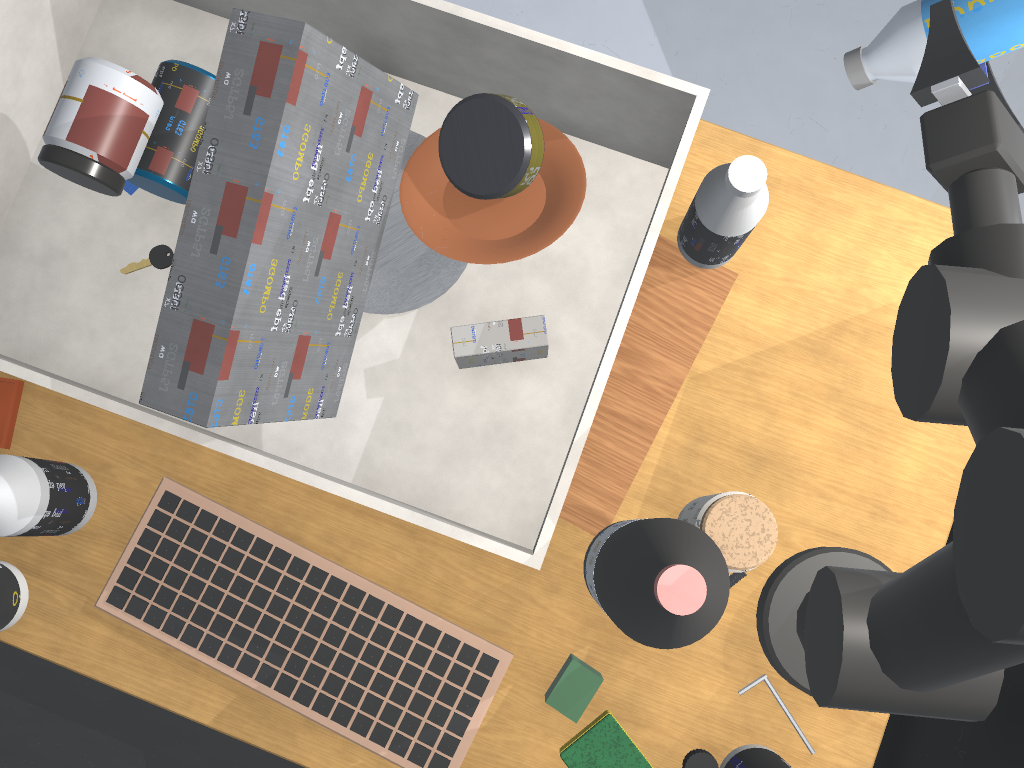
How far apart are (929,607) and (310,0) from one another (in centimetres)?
69.5

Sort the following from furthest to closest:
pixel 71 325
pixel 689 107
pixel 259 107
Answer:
pixel 71 325 → pixel 689 107 → pixel 259 107

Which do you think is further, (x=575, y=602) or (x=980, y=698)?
(x=575, y=602)

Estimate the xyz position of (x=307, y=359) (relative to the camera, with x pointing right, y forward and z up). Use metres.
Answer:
(-0.163, 0.815, 0.020)

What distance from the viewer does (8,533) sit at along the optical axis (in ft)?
2.724

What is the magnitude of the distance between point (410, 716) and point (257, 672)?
0.142m

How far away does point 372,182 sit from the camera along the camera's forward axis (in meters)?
0.830

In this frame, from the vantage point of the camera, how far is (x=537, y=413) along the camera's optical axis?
0.944 metres

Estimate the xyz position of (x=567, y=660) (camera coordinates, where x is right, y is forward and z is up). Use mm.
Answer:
(49, 906, -246)

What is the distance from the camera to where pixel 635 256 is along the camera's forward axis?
96.3 centimetres

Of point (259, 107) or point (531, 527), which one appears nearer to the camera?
point (259, 107)

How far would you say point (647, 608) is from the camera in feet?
2.135

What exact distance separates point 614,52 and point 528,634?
120.7 cm

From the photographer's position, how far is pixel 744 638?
91.5cm

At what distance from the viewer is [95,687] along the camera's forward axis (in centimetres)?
109.5

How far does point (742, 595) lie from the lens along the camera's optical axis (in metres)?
0.921

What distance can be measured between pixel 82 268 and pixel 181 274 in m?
0.311
